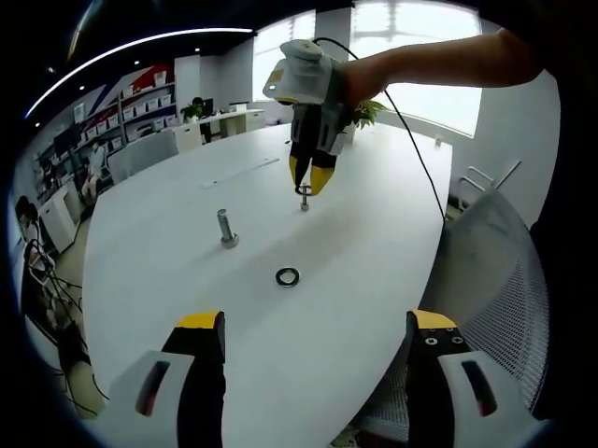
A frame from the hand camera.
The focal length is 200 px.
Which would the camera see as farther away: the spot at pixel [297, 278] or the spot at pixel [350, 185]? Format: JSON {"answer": "spot at pixel [350, 185]"}
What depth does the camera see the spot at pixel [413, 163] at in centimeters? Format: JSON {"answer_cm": 73.1}
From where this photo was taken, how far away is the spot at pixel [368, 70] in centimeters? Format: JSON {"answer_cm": 17.3}
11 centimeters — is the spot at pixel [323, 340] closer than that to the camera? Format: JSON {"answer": false}
